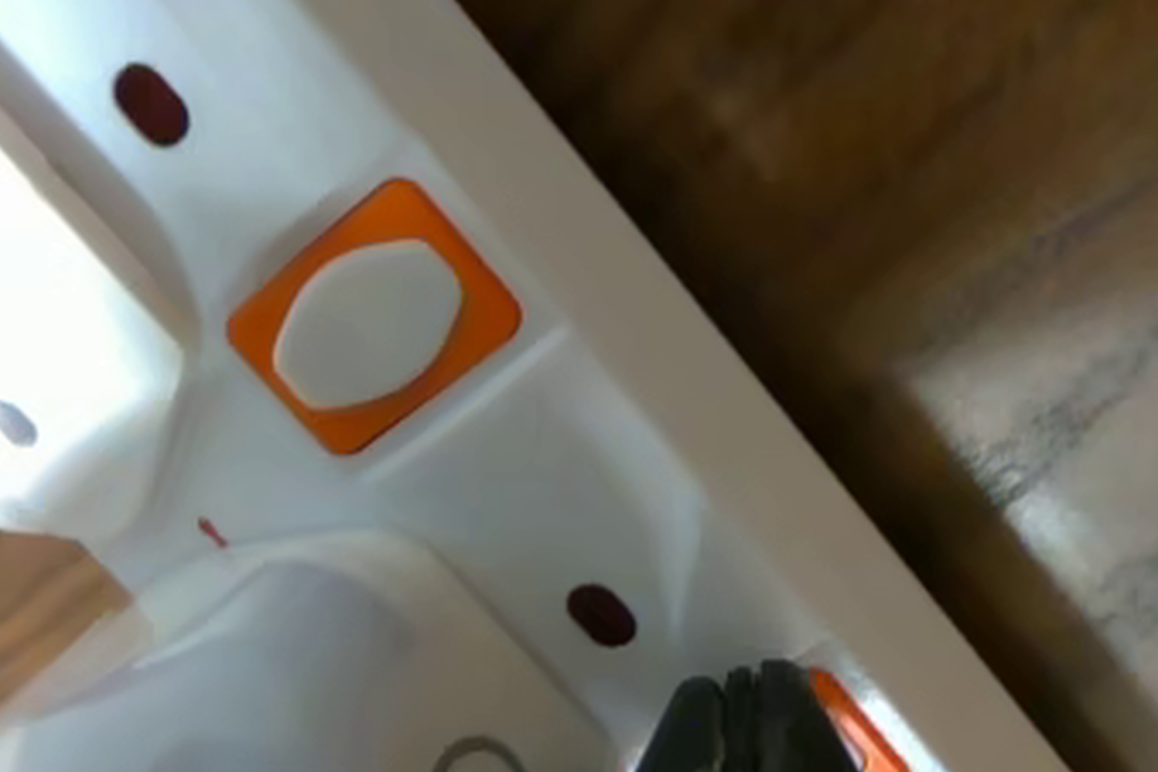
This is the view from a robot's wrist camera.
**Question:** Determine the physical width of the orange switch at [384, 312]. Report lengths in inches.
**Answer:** 0.6 inches

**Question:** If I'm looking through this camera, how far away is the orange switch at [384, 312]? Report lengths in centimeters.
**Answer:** 9.0 centimeters

